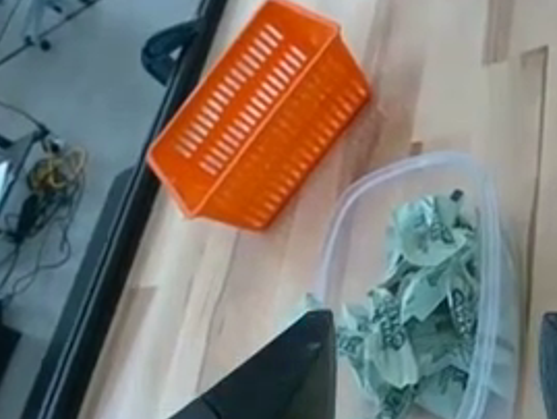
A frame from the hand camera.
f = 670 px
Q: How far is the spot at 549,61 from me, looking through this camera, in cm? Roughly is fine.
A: 35 centimeters
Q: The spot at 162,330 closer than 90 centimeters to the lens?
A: yes
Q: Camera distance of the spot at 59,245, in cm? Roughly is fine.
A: 318 centimeters
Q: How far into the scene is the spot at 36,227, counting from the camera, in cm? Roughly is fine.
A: 348 centimeters
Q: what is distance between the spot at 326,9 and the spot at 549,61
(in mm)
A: 239 millimeters
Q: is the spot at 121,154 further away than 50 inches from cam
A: yes
